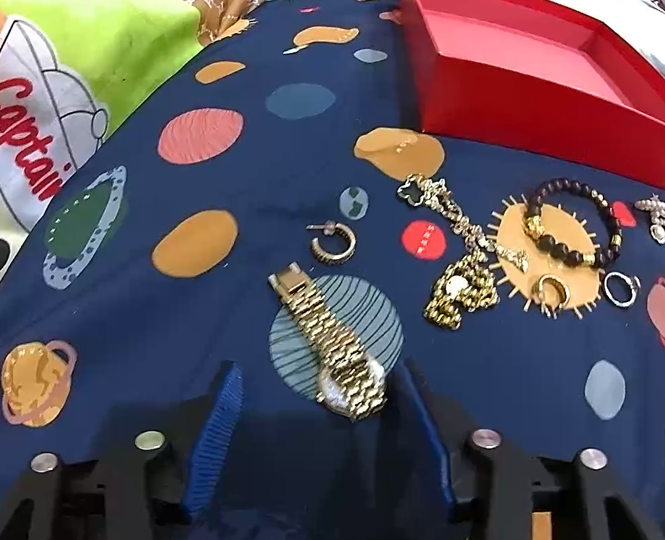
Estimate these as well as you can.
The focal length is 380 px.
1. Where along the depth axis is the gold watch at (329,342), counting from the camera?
13.0 centimeters
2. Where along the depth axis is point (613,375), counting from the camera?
12.6 centimeters
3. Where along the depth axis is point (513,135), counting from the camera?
18.5 centimeters
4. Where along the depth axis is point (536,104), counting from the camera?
16.4 centimeters
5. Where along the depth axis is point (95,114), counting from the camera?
18.0 centimeters
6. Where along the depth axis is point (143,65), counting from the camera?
20.5 centimeters
